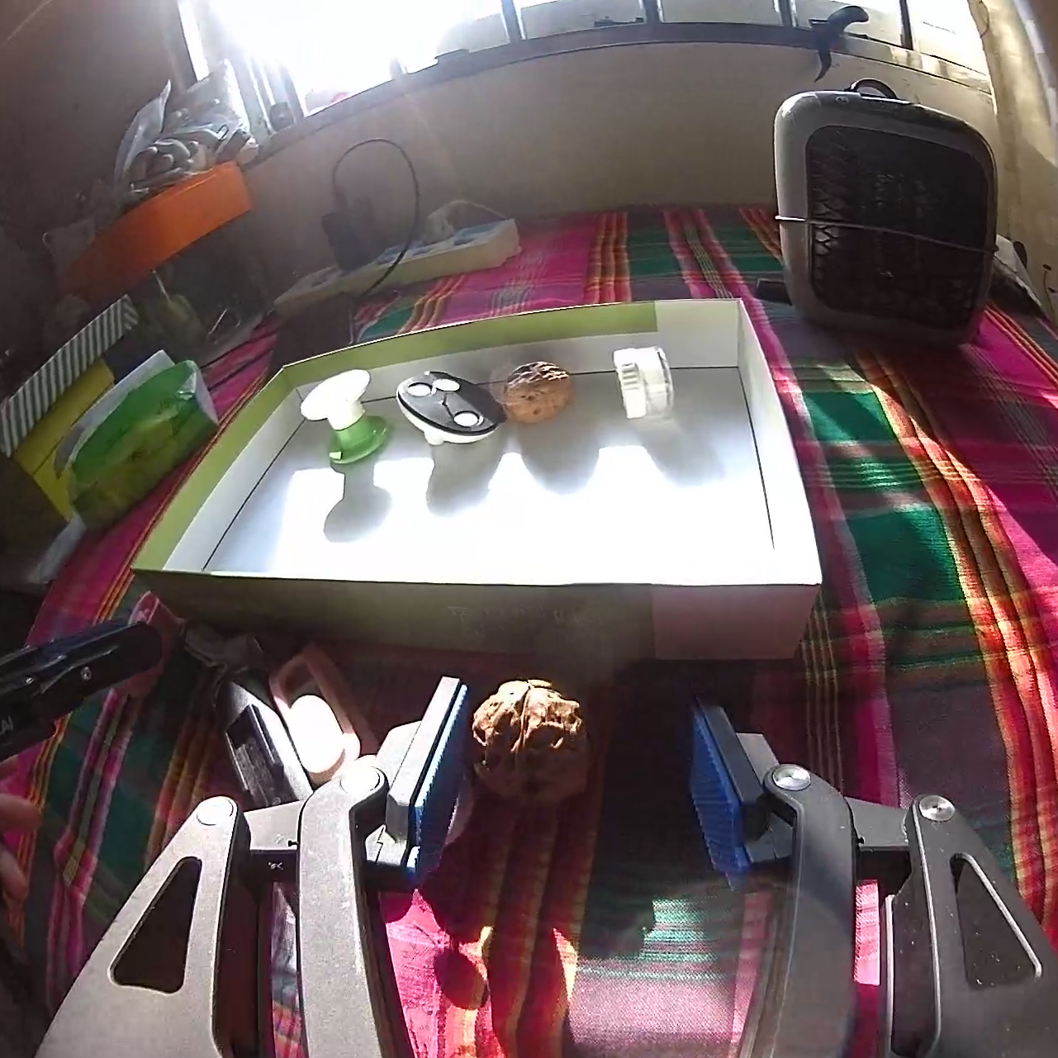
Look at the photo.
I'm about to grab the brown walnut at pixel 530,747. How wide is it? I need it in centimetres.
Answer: 2.4 centimetres
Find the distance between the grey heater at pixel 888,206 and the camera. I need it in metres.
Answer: 0.161 metres
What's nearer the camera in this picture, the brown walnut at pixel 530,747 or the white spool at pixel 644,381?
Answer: the brown walnut
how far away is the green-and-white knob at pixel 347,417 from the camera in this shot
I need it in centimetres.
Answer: 20.9 centimetres
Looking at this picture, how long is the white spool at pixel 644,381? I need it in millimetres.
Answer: 28 millimetres
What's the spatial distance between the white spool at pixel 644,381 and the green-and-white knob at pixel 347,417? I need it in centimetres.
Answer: 13.2 centimetres
